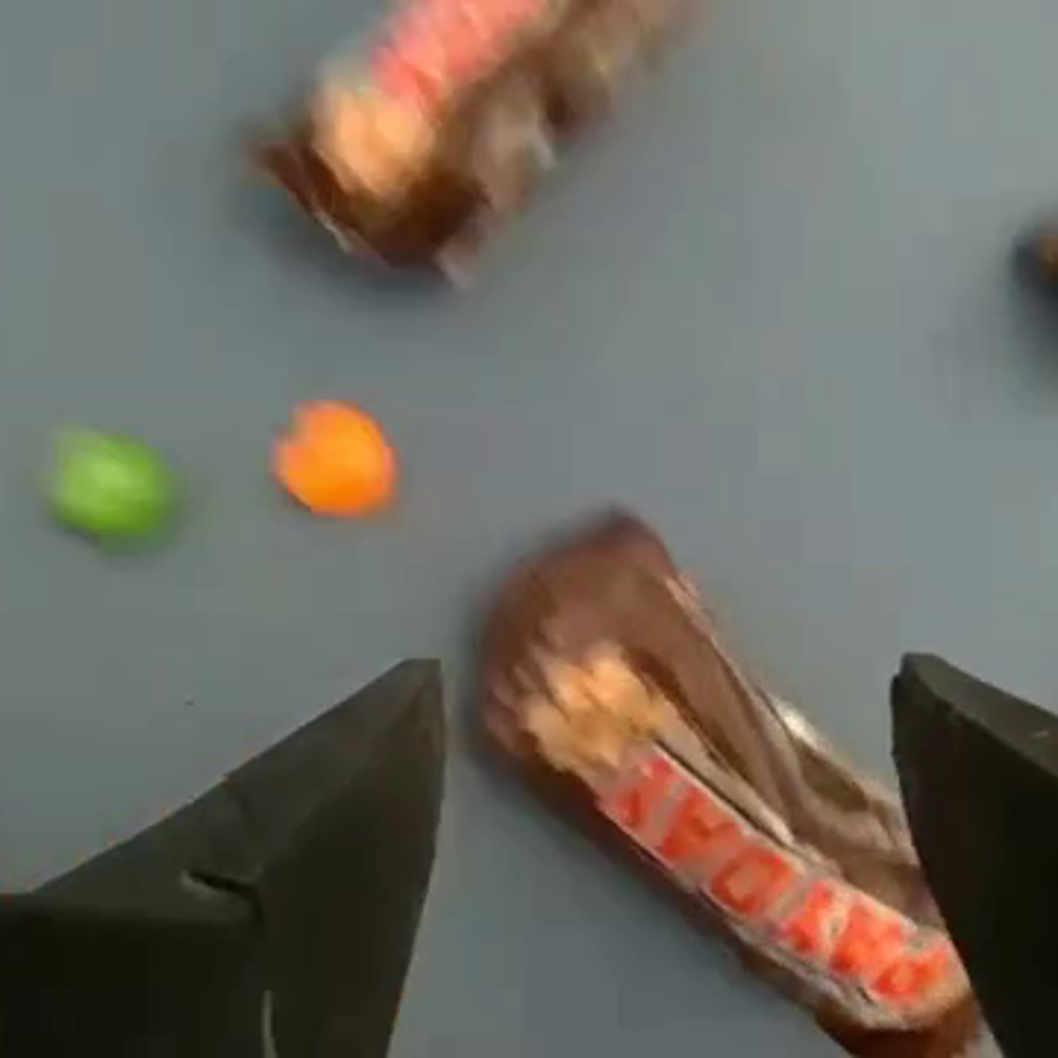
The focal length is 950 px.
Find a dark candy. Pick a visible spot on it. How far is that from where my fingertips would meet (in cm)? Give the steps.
Where the fingertips would meet: at (668, 697), depth ≈ 10.9 cm
Dark candy: at (703, 771), depth ≈ 13.0 cm
Ahead = object depth - fingertip depth = 13.0 - 10.9 = 2.1 cm
Right of the fingertips ≈ 0.7 cm
Down from the fingertips ≈ 1.4 cm
Straight-line distance = sqrt(ahead^2 + right^2 + down^2) = sqrt(2.1^2 + 0.7^2 + 1.4^2) = 2.6 cm
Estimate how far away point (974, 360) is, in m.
0.200
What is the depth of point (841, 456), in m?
0.181
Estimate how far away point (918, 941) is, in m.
0.136
